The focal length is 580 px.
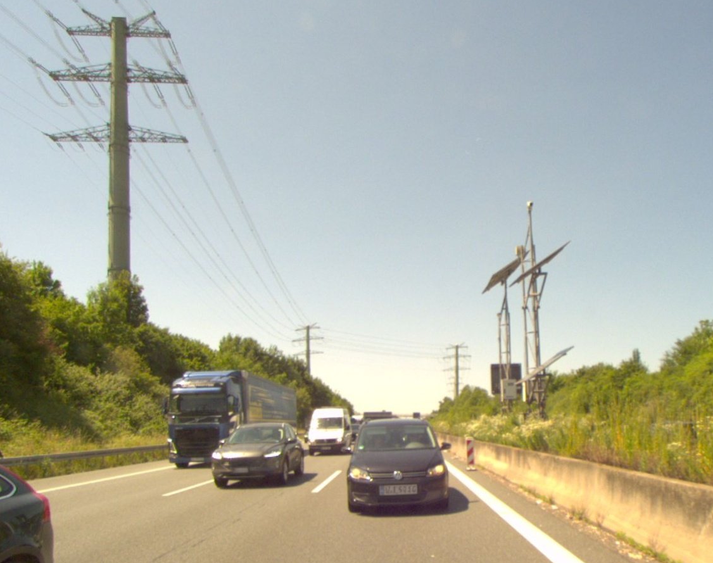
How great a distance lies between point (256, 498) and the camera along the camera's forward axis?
1268cm

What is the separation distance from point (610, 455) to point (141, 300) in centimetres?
5667

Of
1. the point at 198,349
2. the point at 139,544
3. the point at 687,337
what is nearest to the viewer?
the point at 139,544

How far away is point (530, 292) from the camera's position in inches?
616

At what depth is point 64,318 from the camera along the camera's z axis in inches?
1693

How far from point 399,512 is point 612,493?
14.0ft

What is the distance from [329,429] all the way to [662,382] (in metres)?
44.3

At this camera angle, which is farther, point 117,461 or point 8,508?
point 117,461

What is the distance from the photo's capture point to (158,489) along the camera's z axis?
15549 millimetres

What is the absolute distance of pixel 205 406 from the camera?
24.6 metres

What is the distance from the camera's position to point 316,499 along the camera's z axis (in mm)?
12055

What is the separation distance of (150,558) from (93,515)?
484 centimetres

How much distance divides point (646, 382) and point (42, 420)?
193ft

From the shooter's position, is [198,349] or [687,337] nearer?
[687,337]

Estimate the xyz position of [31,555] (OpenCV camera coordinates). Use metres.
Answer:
(-2.48, 2.07, 4.25)

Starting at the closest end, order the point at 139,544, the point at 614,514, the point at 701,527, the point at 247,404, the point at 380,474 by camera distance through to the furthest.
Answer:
the point at 701,527 < the point at 614,514 < the point at 139,544 < the point at 380,474 < the point at 247,404

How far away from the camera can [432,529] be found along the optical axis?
824 centimetres

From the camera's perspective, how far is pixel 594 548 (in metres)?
6.40

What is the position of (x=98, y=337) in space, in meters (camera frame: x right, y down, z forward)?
(-18.43, 4.36, 43.69)

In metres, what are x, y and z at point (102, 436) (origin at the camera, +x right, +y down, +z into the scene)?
(-13.57, 8.32, 31.23)

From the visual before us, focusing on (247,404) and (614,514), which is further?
(247,404)

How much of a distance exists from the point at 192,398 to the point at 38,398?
1498 cm

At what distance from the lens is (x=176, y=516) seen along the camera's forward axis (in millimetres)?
10487
